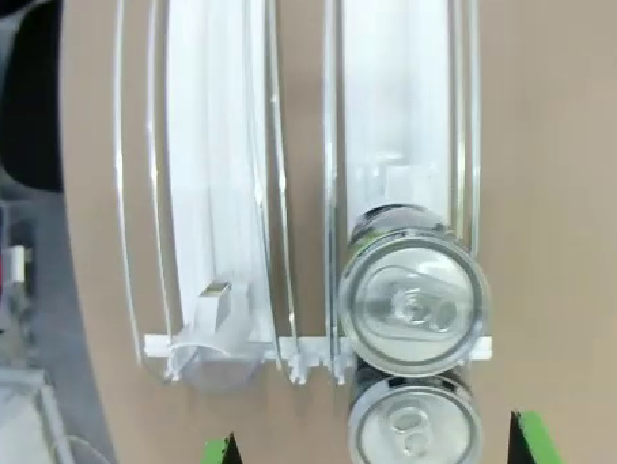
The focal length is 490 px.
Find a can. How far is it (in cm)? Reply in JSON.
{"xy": [413, 287], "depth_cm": 17.5}
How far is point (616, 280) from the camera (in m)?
0.32
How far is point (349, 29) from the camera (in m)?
0.28
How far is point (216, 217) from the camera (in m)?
0.31
